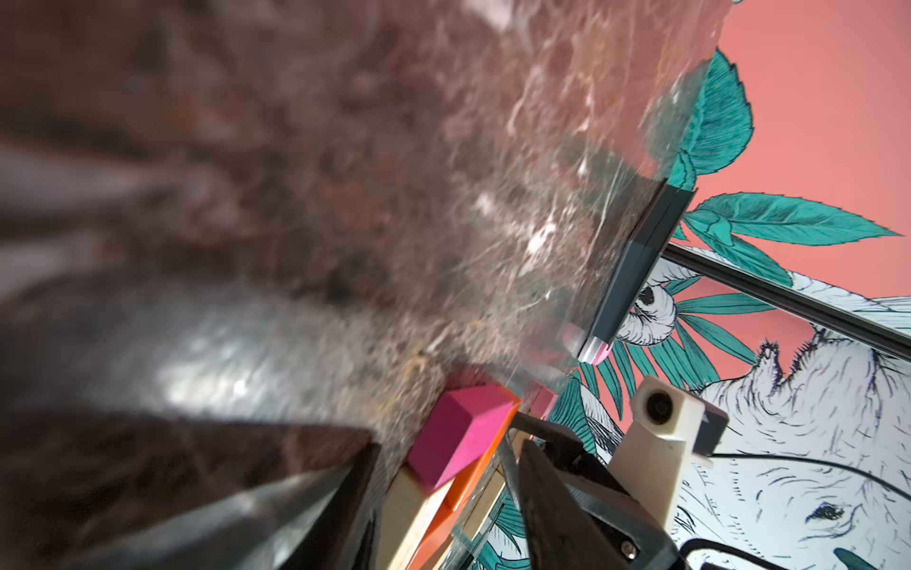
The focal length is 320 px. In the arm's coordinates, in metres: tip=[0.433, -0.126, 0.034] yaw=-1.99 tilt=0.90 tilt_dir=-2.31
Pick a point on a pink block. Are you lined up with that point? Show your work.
Pink block: pixel (469, 414)
Where the gripper would land, going straight down: (405, 418)
Error right in the picture: about 0.018 m
Error up in the picture: about -0.008 m
Picture right, in the arm's axes = (cos(yaw), sin(yaw)) = (cos(-1.99), sin(-1.99)) = (-0.407, -0.913)
Picture up, in the arm's axes = (-sin(yaw), cos(yaw)) = (0.913, -0.407)
Move = error right * picture right + error up * picture up = 0.018 * (-0.407, -0.913) + (-0.008) * (0.913, -0.407) = (-0.015, -0.013) m
Target = tip + move = (0.433, -0.126) + (-0.015, -0.013) = (0.418, -0.139) m
Length of the move = sqrt((-0.015)^2 + (-0.013)^2) = 0.01985 m
Lined up (within 0.02 m)? 0.01985 < 0.02, so yes
